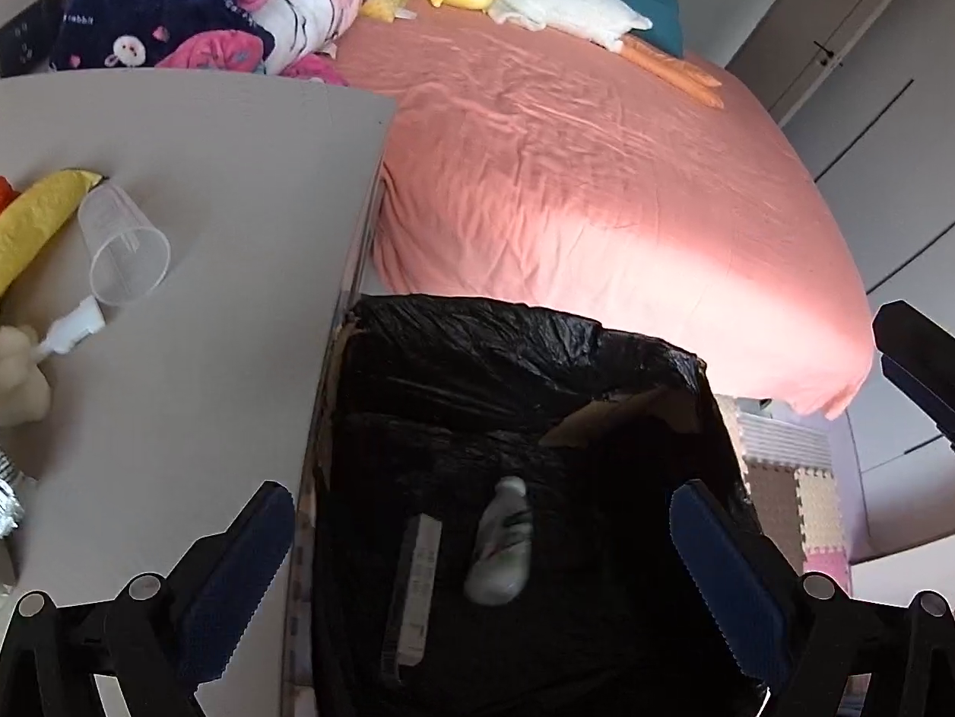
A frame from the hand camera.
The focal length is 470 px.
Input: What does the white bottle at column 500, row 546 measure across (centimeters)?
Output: 5 centimeters
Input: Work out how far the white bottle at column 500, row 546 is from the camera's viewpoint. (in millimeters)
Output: 429 millimeters
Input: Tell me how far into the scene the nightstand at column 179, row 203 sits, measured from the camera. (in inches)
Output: 8 inches
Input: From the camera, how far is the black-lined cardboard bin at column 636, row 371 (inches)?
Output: 16 inches
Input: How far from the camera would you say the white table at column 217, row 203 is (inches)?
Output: 9 inches
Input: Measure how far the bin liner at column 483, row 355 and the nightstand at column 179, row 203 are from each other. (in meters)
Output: 0.25 meters
